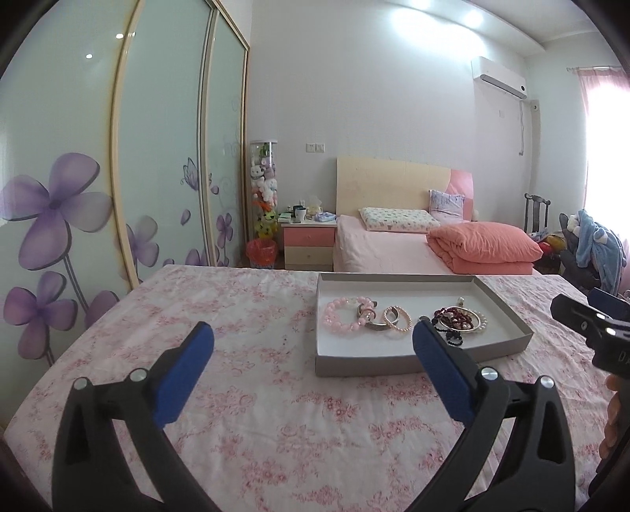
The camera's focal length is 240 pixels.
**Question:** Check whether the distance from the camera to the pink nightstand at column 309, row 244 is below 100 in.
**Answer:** Yes.

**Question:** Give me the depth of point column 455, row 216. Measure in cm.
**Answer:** 204.4 cm.

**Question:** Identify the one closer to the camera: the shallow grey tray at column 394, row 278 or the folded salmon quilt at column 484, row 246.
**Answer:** The shallow grey tray.

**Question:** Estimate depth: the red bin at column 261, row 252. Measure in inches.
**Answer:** 77.5 in.

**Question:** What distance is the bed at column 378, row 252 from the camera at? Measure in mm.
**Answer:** 1446 mm.

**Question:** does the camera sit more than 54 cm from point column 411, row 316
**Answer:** No.

